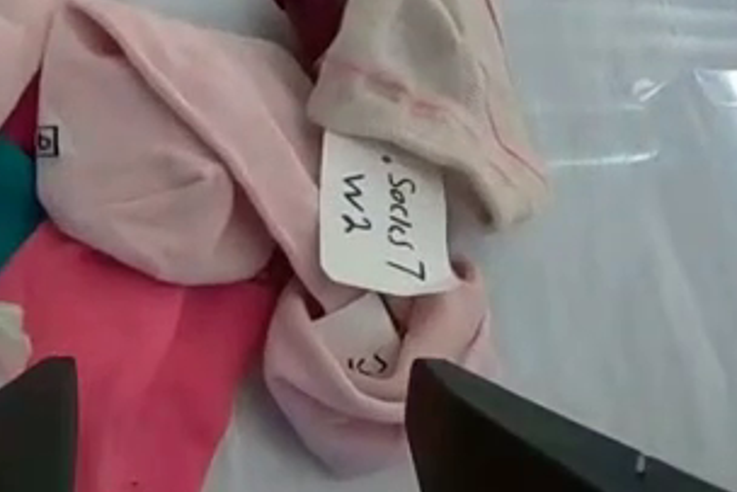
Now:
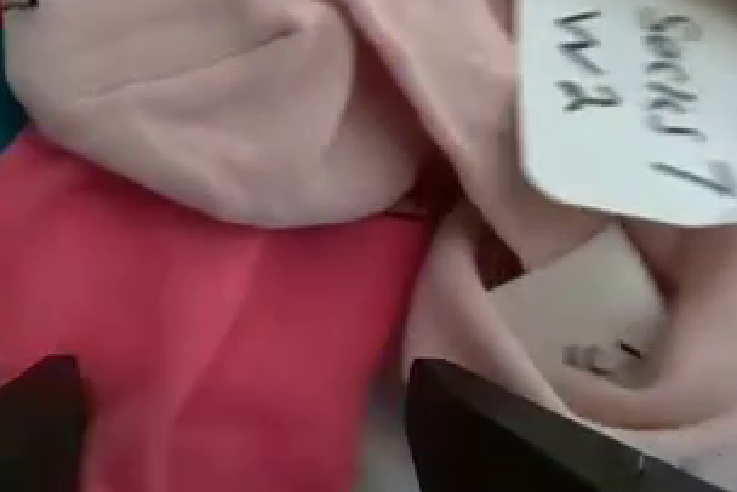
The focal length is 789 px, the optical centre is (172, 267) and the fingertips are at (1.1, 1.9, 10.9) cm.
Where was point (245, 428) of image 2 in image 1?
[171, 397]
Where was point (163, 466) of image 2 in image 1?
[123, 417]
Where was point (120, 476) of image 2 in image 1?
[99, 422]
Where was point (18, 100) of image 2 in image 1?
[44, 209]
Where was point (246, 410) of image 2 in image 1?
[172, 387]
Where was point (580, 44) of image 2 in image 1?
[353, 193]
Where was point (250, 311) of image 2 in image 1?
[177, 331]
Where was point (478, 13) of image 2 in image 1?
[300, 172]
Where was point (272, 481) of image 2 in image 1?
[183, 427]
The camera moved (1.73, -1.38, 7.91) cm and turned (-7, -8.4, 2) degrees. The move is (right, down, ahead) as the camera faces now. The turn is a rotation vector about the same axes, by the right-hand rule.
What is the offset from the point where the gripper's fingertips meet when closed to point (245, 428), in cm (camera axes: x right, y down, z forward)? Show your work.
In image 1: (171, 397)
Lens distortion: small
Without the rotation = (171, 397) rotated by (7, 8.4, -2) degrees = (290, 298)
Parallax in y = 298 - 428 = -130 px
Pixels from centre = 298 - 267 = 31 px
Depth = (focal length * move down - pixels from centre * move ahead) / parallax = (789 * (-1.38) - 31 * 7.91) / (-130) = (-1088.82 - 245.21) / (-130) = -1334.03 / (-130) = 10.3 cm
Right of the camera = (x - centre x) * depth / focal length = (245 - 172) * 10.3 / 789 = 1.0 cm
Down from the camera = (y - centre y) * depth / focal length = (428 - 267) * 10.3 / 789 = 2.1 cm
Offset = (right, down, depth) - fingertips = (1.0, 2.1, 10.3) - (1.1, 1.9, 10.9) = (-0.1, 0.2, -0.6) cm
If I closed now, would that point be between the fingertips? yes
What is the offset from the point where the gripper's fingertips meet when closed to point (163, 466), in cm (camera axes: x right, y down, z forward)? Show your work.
In image 1: (123, 417)
Lens distortion: small
Without the rotation = (123, 417) rotated by (7, 8.4, -2) degrees = (242, 319)
Parallax in y = 319 - 466 = -147 px
Pixels from centre = 319 - 267 = 52 px
Depth = (focal length * move down - pixels from centre * move ahead) / parallax = (789 * (-1.38) - 52 * 7.91) / (-147) = (-1088.82 - 411.32) / (-147) = -1500.14 / (-147) = 10.2 cm
Right of the camera = (x - centre x) * depth / focal length = (163 - 172) * 10.2 / 789 = -0.1 cm
Down from the camera = (y - centre y) * depth / focal length = (466 - 267) * 10.2 / 789 = 2.6 cm
Offset = (right, down, depth) - fingertips = (-0.1, 2.6, 10.2) - (1.1, 1.9, 10.9) = (-1.2, 0.7, -0.7) cm
If I closed now, would that point be between the fingertips? yes
